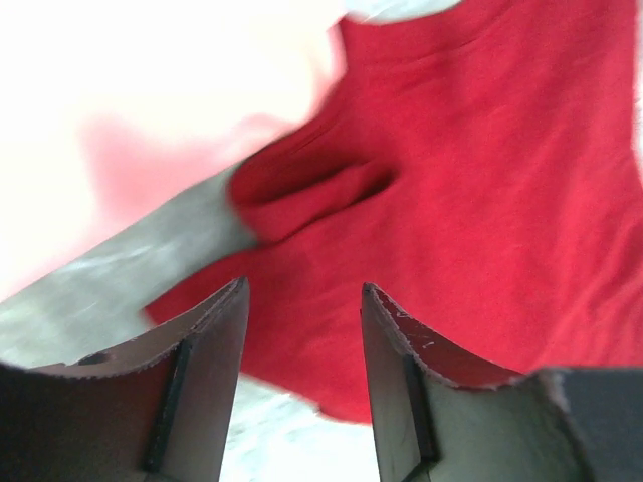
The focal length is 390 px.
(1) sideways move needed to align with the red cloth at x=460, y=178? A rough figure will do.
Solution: Centering the tool tip on the red cloth at x=460, y=178 calls for a sideways translation of 4in right.
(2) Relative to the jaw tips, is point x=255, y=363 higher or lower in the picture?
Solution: Point x=255, y=363 is lower in the picture.
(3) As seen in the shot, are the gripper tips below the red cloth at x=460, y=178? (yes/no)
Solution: Yes.
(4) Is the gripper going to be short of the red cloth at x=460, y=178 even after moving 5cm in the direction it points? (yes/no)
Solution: Yes.
